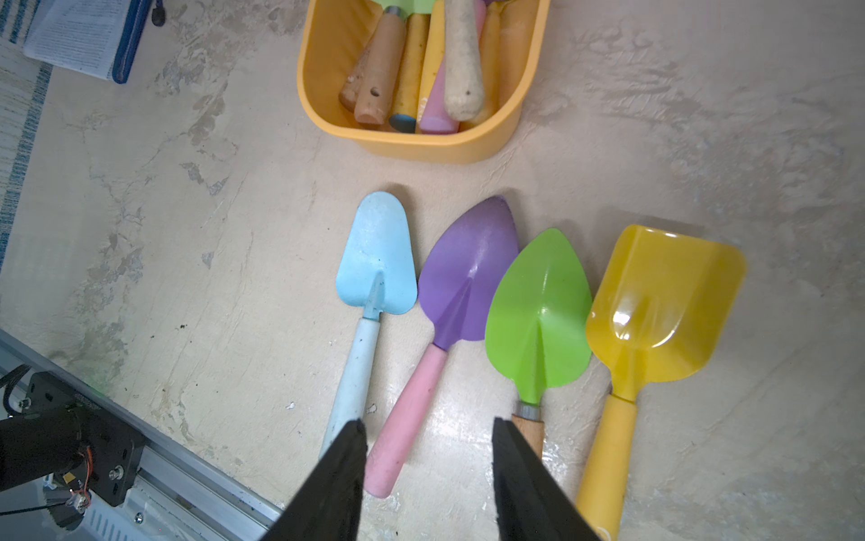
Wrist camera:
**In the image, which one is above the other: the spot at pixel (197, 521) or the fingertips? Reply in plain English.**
In the image, the fingertips are above the spot at pixel (197, 521).

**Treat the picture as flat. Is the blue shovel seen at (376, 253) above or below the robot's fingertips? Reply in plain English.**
In the picture, the blue shovel seen at (376, 253) is above the robot's fingertips.

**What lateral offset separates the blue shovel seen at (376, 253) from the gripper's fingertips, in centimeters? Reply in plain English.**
To be in line with the blue shovel seen at (376, 253), the fingertips should slide 4.5 centimeters to the left.

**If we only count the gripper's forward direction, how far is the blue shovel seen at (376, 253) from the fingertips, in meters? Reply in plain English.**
Depth-wise, along the approach, the blue shovel seen at (376, 253) lies in front of the fingers by 0.175 meters.

